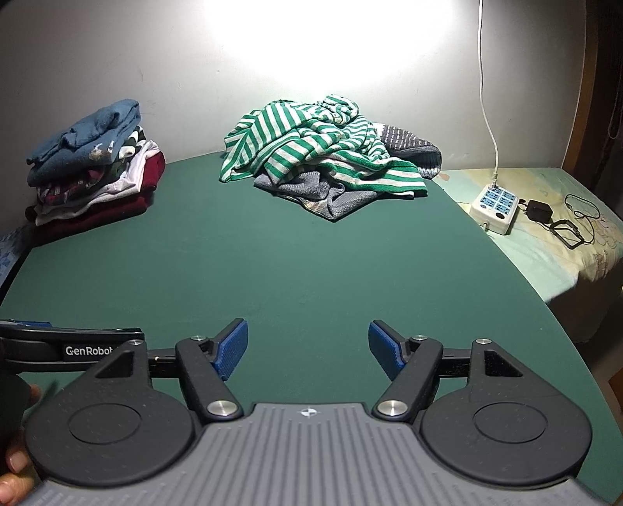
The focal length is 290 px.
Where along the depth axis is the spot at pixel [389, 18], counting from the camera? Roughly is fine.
about 46 cm
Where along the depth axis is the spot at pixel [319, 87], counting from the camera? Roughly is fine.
about 56 cm
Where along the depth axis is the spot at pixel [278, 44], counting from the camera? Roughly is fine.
about 48 cm
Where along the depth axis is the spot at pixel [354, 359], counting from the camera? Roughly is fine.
about 23 cm
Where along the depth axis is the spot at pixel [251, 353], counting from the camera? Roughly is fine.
about 24 cm
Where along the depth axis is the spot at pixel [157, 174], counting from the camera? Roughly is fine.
about 45 cm
